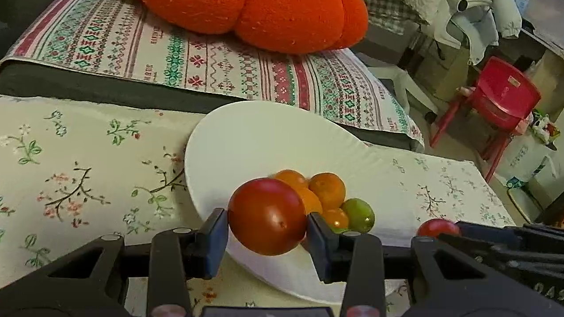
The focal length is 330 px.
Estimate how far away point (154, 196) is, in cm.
24.8
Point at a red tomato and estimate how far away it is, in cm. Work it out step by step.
Position in the image: (265, 211)
Endpoints: (257, 178), (275, 255)
Apparent span = sqrt((275 - 257)^2 + (255 - 178)^2) = 79 px
Actual span ≈ 3.6 cm
Depth = focal length * actual span / apparent span = 330 * 3.6 / 79 = 15.0 cm
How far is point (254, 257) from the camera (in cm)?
20.1
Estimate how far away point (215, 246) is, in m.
0.11
